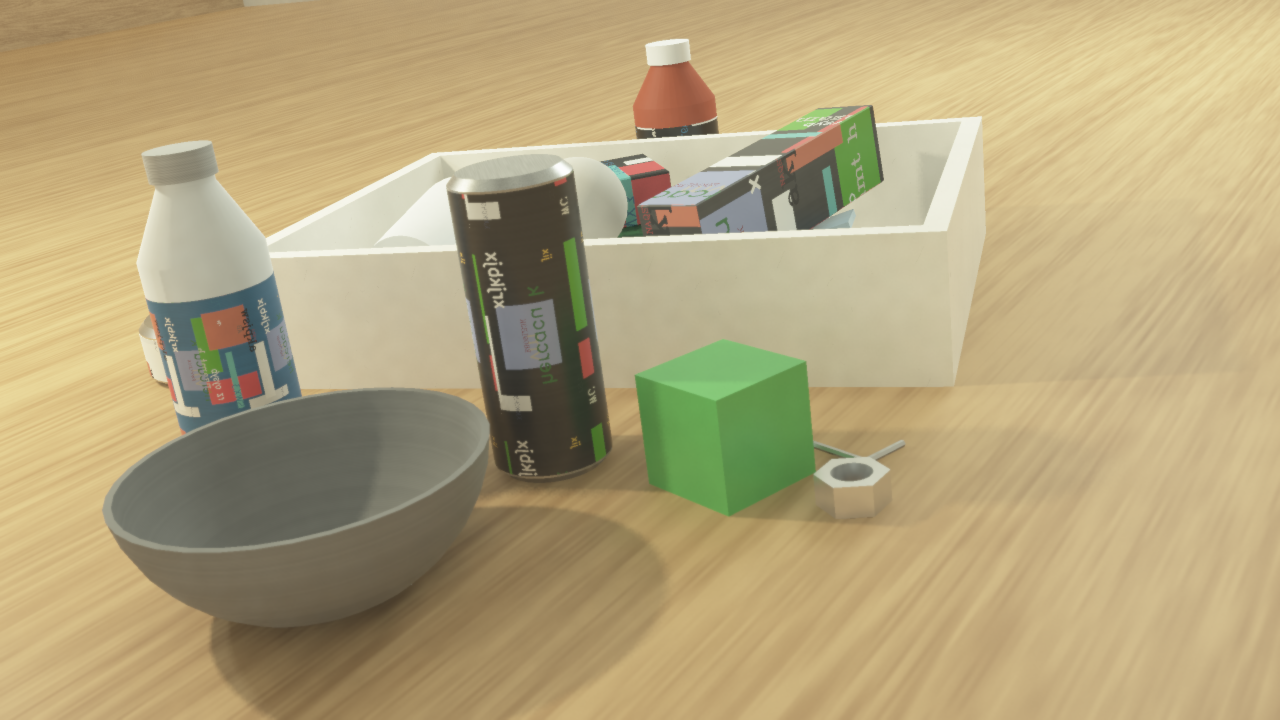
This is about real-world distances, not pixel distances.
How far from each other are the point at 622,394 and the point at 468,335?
0.290 feet

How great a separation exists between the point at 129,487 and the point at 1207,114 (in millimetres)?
923

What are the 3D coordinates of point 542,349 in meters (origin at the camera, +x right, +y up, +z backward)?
(-0.040, 0.004, -0.541)

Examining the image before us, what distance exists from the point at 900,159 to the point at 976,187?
7.6 cm

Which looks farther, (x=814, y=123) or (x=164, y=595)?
(x=814, y=123)

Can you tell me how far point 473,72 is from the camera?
6.499 ft

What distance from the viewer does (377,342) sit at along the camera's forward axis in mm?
695

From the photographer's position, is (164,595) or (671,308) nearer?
(164,595)

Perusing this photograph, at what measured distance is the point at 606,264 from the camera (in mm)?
640

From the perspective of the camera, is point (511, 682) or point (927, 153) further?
point (927, 153)

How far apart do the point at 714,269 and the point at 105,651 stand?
1.020ft

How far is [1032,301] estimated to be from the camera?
0.707m

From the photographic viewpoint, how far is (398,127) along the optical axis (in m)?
1.562

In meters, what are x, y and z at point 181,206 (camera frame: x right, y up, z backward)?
(-0.198, 0.066, -0.567)

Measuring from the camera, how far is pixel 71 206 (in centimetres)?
133.7

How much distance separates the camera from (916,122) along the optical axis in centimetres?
82.3

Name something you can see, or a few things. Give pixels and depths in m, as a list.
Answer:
- cube (726,425): 0.505 m
- bowl (301,494): 0.545 m

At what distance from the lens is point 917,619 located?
430 millimetres
